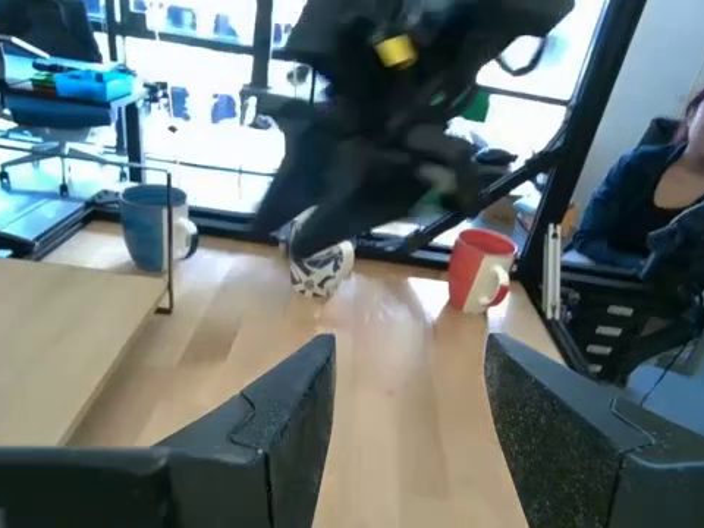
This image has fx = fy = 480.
How much distance separates the camera from point (x=552, y=272)? Give it in cm. No need to be exact. Spell it out.
seventy-four centimetres
Work out which of point (x=521, y=483) and point (x=317, y=60) is closer to the camera.
point (x=521, y=483)
Calculate the distance from point (x=552, y=272) to point (x=521, y=483). Give it in cm. No need to be exact. Spell it out.
seventy-two centimetres
How far away from the viewer does point (x=590, y=458) sit? Give it in cm. No need to be exact. Spell it out.
six centimetres
